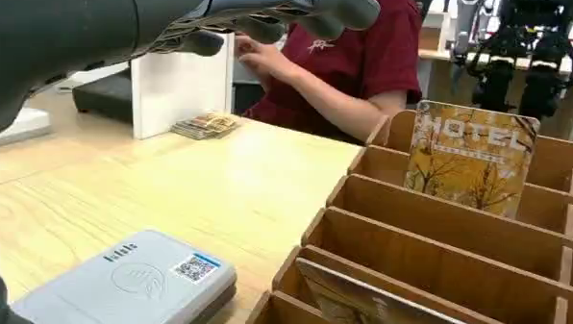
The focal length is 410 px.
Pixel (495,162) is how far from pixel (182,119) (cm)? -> 50 centimetres
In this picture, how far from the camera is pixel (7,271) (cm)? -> 29 centimetres
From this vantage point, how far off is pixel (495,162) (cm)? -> 20 centimetres
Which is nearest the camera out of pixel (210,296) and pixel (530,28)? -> pixel (210,296)
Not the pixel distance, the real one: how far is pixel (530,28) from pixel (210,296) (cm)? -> 196 centimetres
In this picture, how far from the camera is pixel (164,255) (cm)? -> 27 centimetres
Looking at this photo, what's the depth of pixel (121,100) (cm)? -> 61 centimetres
